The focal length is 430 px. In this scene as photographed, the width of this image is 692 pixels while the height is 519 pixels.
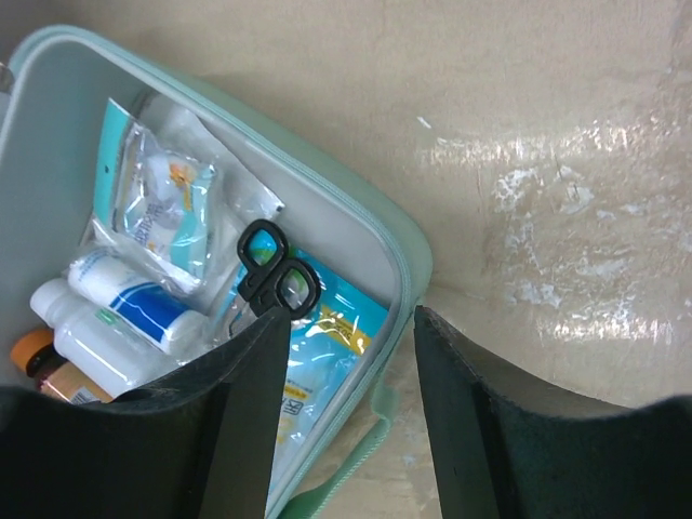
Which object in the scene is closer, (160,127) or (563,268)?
(563,268)

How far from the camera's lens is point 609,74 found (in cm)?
20.3

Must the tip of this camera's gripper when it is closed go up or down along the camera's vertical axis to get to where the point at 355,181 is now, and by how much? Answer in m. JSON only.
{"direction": "up", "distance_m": 0.064}

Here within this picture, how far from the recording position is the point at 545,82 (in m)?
0.212

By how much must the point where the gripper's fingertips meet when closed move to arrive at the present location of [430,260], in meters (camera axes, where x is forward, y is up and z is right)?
(0.086, 0.021, 0.043)

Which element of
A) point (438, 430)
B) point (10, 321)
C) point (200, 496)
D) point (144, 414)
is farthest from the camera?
point (10, 321)

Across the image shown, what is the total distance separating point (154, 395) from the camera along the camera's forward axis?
2.86 inches

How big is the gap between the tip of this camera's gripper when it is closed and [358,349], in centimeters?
9.2

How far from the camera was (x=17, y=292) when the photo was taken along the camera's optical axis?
0.273 metres

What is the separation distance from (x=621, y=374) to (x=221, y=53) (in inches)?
11.56

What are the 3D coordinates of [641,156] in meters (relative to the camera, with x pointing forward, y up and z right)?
(0.205, 0.054, 0.140)

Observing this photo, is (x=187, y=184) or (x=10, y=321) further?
(x=10, y=321)

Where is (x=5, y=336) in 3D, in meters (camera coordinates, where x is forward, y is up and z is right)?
(0.282, -0.047, -0.234)

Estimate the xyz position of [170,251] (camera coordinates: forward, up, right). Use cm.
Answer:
(24.3, 0.9, -10.6)

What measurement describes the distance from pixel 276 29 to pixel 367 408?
0.234 m

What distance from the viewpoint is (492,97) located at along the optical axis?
22.0 cm

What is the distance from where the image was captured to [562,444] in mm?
48

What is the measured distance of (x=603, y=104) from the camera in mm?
206

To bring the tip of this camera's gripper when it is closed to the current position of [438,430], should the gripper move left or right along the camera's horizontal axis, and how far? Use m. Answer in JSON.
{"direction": "right", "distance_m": 0.023}

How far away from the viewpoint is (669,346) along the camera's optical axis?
0.213m

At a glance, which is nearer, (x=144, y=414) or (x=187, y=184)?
(x=144, y=414)

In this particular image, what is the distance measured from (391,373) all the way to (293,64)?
19.2cm

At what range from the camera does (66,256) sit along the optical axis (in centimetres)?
28.7

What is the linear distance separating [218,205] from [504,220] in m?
0.158

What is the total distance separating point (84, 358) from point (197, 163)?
143mm

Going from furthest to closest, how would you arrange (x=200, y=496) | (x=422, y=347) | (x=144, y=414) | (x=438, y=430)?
(x=422, y=347) > (x=438, y=430) > (x=200, y=496) > (x=144, y=414)

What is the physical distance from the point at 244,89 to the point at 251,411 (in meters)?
0.220
